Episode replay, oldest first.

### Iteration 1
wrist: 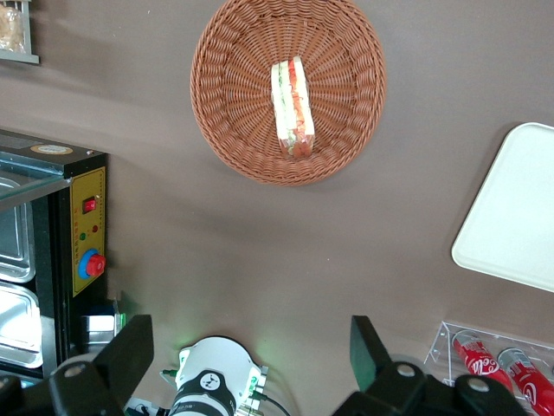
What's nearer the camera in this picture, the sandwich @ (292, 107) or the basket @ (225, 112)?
the sandwich


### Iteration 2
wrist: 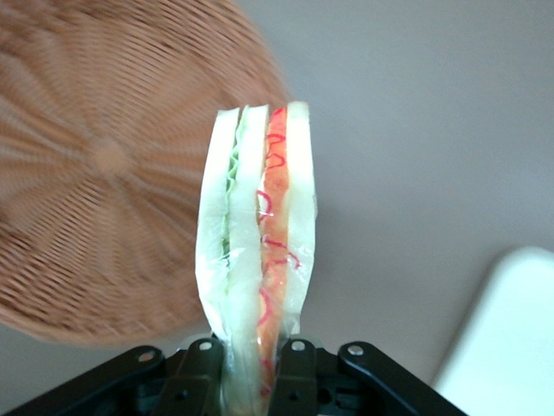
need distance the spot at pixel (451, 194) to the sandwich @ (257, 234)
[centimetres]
approx. 23.9 centimeters

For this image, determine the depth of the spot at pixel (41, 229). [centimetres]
approx. 28.4 centimeters

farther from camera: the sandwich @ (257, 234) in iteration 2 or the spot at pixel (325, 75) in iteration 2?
the spot at pixel (325, 75) in iteration 2

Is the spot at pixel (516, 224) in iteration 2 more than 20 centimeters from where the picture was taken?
yep

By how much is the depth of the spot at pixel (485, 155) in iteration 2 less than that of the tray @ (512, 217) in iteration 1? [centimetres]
28.4 centimeters

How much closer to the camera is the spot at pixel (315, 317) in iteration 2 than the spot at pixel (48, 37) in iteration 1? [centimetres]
24.7 centimeters

